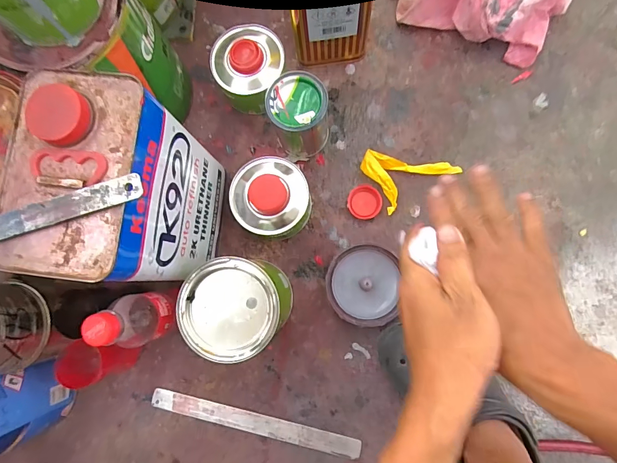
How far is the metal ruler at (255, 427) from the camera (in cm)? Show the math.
Opposite edges: (152, 397), (361, 451)
True size ≈ 28.8 cm
Apparent size = √((361 - 152)² + (451 - 397)²) = 216 px
Focal length ≈ 370 px
Distance = focal length × true size / apparent size = 370 × 28.8 / 216 = 49.3 cm
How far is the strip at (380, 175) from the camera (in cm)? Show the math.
Opposite edges: (387, 214), (461, 169)
True size ≈ 12.1 cm
Apparent size = √((461 - 387)² + (214 - 169)²) = 87 px
Distance = focal length × true size / apparent size = 370 × 12.1 / 87 = 51.5 cm
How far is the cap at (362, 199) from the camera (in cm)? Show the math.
Opposite edges: (365, 183), (365, 220)
True size ≈ 5.1 cm
Apparent size = 220 - 183 = 37 px
Distance = focal length × true size / apparent size = 370 × 5.1 / 37 = 51.0 cm
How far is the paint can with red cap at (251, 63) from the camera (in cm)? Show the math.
Opposite edges: (249, 23), (249, 114)
True size ≈ 12.6 cm
Apparent size = 114 - 23 = 91 px
Distance = focal length × true size / apparent size = 370 × 12.6 / 91 = 51.2 cm
